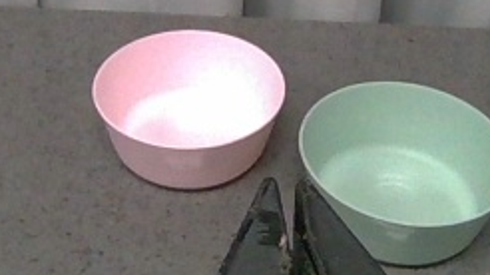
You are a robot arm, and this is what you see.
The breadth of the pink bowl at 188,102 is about 11.3 cm.
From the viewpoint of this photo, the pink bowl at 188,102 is 54.3 cm away.
